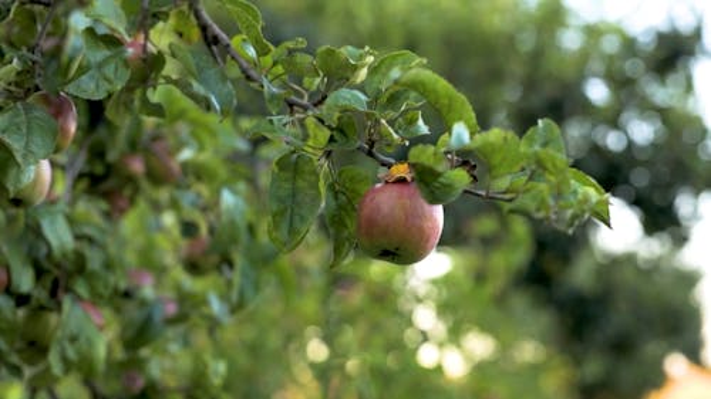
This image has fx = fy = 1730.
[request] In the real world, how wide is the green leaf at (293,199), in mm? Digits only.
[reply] 41
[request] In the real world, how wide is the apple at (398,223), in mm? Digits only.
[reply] 66
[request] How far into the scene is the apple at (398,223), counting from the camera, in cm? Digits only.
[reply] 131.9
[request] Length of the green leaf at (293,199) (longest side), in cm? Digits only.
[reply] 7.8
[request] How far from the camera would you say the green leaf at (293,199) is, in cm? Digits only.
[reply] 138.8
